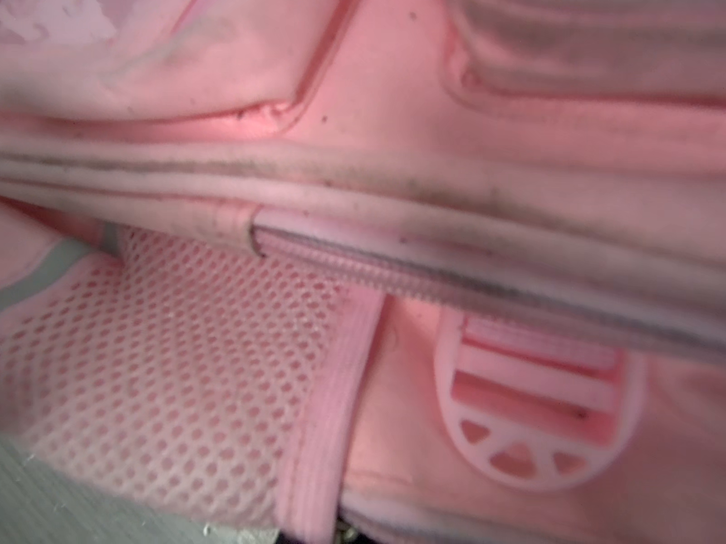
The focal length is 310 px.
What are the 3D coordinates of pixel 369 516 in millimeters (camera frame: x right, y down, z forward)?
(1, 47, 63)

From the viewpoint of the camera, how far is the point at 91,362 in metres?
0.065

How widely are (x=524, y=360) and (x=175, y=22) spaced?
109mm

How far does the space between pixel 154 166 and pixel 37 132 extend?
0.036 meters

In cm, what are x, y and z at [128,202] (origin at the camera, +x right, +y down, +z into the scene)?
(-5.6, -1.6, 6.8)

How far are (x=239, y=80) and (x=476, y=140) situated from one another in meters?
0.051

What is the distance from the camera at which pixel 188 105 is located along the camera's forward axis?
0.064 metres

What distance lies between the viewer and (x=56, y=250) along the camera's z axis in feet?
0.238

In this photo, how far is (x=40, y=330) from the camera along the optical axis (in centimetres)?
6.6

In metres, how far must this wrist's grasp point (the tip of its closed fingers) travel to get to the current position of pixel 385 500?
0.035

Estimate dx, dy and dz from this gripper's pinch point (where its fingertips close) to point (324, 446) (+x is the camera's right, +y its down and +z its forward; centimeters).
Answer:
(0.2, -1.6, -3.0)

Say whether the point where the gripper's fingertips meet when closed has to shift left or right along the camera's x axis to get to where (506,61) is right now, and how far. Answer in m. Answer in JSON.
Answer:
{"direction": "right", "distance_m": 0.037}

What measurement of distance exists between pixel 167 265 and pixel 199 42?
0.160ft

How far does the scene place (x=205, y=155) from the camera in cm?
6.2

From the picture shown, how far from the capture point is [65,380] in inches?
2.51

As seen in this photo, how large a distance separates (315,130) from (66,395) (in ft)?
0.257

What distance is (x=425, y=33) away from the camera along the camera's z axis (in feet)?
0.219

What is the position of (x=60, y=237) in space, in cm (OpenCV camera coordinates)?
(-8.2, -0.9, 7.5)

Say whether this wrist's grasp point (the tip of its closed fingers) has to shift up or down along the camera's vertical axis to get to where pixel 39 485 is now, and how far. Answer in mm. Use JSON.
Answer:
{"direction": "down", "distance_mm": 27}

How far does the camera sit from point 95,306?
0.229 feet

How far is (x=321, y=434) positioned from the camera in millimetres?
65

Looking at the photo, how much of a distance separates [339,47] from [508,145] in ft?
0.135
